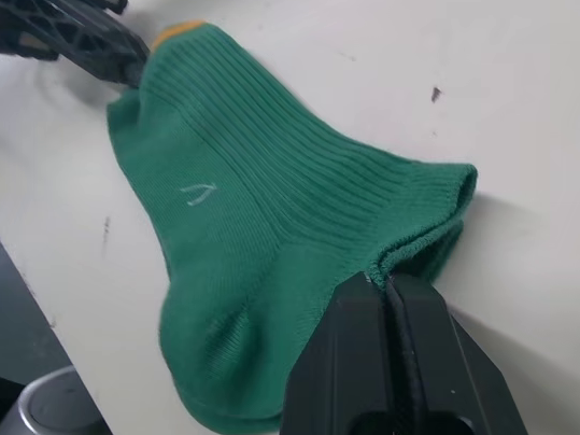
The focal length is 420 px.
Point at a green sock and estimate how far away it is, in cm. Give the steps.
Pixel: (270, 207)
Edge pixels: (173, 375), (313, 116)
Apparent size = √((313 − 173)² + (375 − 116)²) = 294 px
Physical size ≈ 10.3 cm
Depth = focal length × physical size ÷ apparent size = 420 × 10.3 ÷ 294 = 14.7 cm
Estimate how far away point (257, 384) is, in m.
0.120
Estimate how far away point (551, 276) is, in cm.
11.1
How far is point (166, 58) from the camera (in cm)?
19.5
